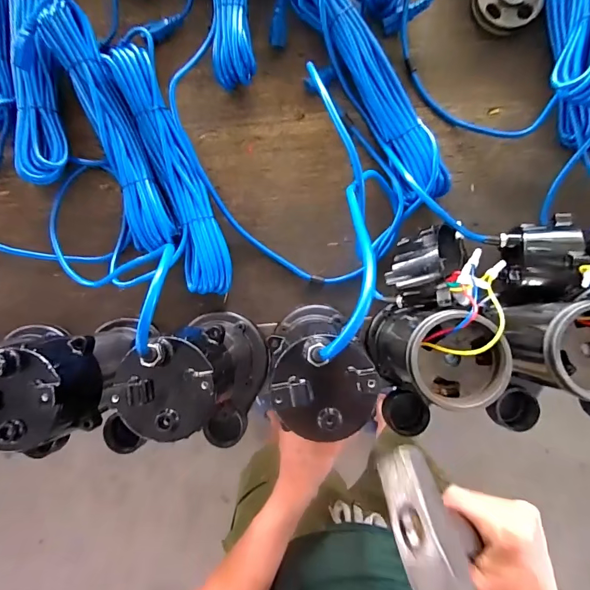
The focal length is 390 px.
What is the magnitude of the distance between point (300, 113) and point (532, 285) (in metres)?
0.388

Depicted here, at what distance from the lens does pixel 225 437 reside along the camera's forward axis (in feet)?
1.642

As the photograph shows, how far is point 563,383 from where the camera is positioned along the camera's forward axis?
1.174ft

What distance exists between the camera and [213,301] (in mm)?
567

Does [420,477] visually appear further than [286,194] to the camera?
No

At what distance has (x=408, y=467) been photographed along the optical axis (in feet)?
0.971

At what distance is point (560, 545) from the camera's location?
1443mm

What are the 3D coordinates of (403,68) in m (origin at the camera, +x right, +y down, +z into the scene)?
(0.151, -0.317, 0.535)

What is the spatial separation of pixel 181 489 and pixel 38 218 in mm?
1237

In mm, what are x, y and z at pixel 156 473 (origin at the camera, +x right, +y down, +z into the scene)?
(-520, 665, 1460)

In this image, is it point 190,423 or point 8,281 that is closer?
point 190,423

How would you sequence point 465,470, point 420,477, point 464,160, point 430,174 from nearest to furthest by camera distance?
point 420,477 < point 430,174 < point 464,160 < point 465,470

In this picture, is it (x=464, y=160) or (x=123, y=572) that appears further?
(x=123, y=572)

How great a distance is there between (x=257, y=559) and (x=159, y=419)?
0.676ft

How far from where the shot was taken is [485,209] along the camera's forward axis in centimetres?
54.5

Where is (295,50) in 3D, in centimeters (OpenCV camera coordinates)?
(0.0, -35.6, 55.1)

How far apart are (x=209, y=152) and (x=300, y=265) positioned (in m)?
0.208

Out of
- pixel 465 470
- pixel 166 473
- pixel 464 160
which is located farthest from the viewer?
pixel 166 473

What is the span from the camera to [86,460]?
1392 mm

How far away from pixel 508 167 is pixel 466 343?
31.5 cm

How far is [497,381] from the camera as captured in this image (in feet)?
1.177

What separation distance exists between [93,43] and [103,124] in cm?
11.7

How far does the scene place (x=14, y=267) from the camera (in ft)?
1.854
